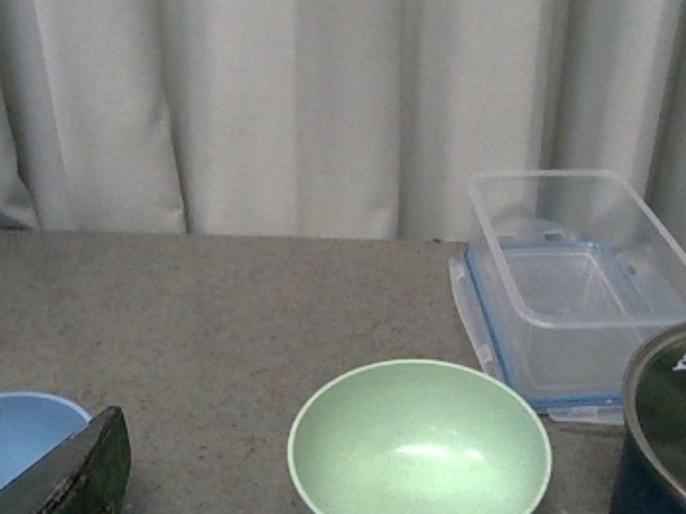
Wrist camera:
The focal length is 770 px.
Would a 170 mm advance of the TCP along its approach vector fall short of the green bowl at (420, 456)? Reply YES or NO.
YES.
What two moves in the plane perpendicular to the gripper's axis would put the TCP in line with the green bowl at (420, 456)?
22 mm to the right, then 261 mm down.
